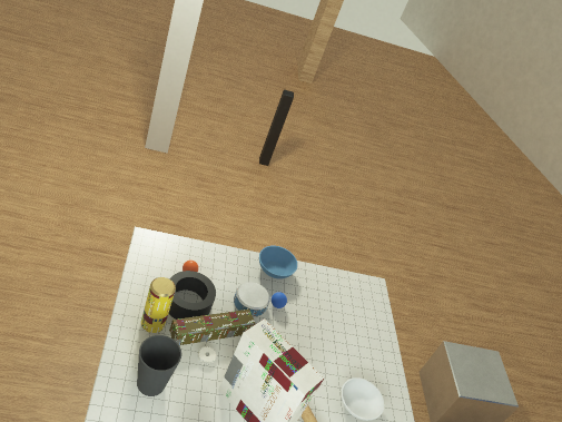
The picture puts the point at (x=151, y=285) at a depth of 1.22m.
Between the box near (x=269, y=382) and the point at (x=230, y=336), the lens is nearest to the box near (x=269, y=382).
The point at (x=137, y=384) has a depth from the camera of 1.19m.
The range from the camera to the point at (x=375, y=394) is 1.34m.
Taking depth into account, the box near (x=269, y=382) and the point at (x=181, y=302) are 0.31m apart.
Relative to the camera, the point at (x=233, y=336) sits at a depth of 1.36m.
In this image, the depth of the point at (x=181, y=302) is roughly 1.32m.
The point at (x=151, y=285) and the point at (x=233, y=336) sit about 0.25m from each other.
